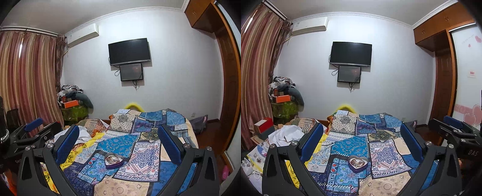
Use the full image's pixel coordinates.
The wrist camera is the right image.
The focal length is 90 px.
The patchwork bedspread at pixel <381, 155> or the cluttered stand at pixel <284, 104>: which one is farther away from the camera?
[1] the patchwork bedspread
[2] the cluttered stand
[2]
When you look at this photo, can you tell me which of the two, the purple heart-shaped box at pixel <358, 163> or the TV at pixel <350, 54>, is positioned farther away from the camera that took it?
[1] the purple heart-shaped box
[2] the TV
[2]
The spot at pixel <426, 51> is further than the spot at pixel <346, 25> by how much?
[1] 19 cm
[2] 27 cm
[2]
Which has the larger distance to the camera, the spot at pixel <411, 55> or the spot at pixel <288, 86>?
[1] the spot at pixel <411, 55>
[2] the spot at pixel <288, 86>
[1]
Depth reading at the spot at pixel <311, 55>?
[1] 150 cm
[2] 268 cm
[1]
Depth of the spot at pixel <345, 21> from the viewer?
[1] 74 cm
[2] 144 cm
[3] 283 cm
[2]
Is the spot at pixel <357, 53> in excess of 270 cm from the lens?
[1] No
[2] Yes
[1]
